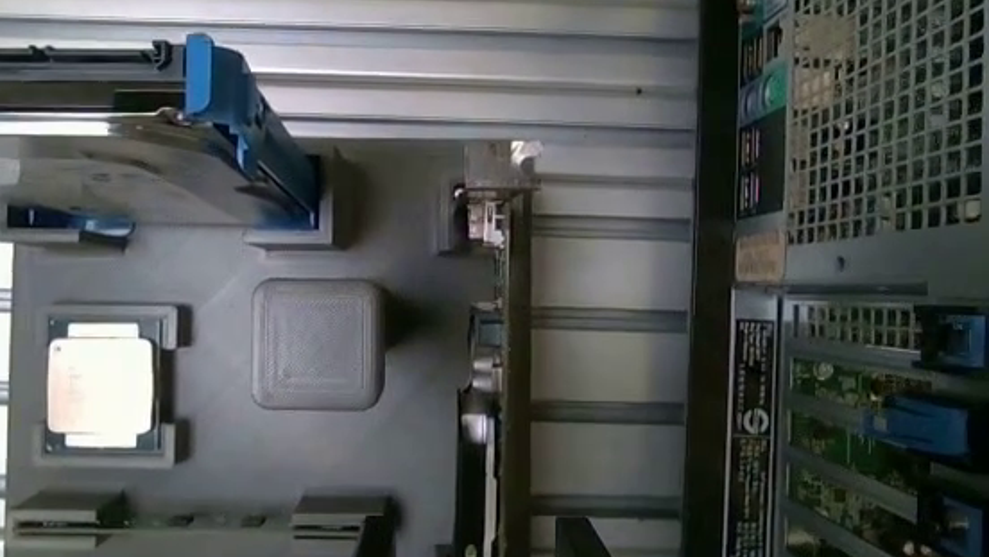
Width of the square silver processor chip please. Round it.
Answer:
0.04 m.
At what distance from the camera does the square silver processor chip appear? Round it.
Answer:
0.27 m.
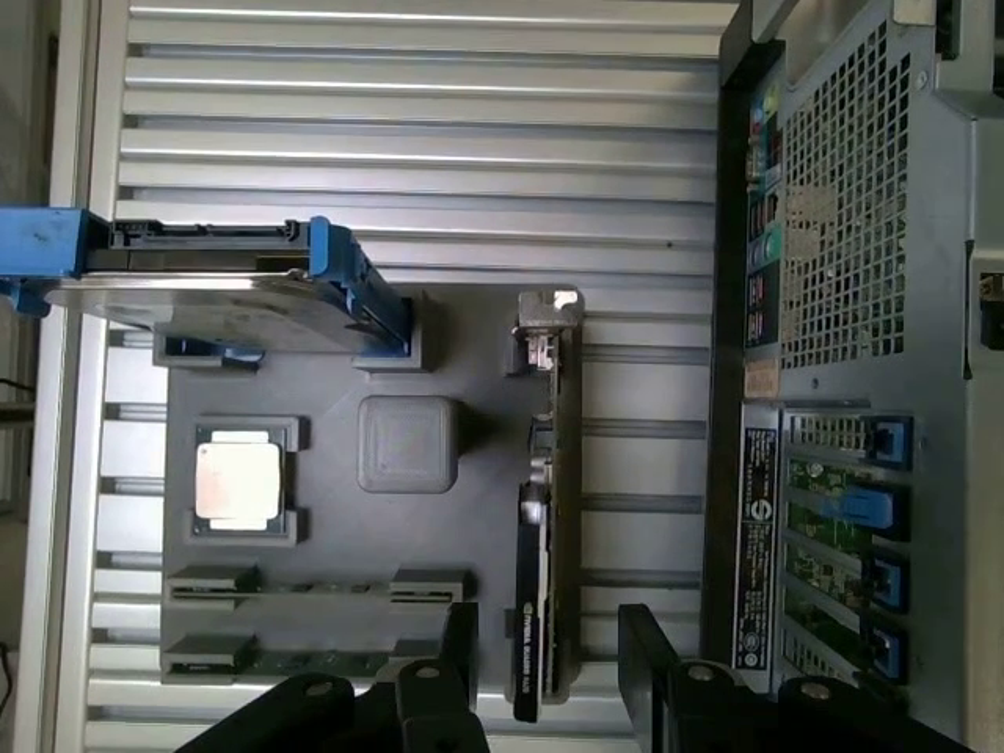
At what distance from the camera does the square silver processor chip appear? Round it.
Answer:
0.30 m.
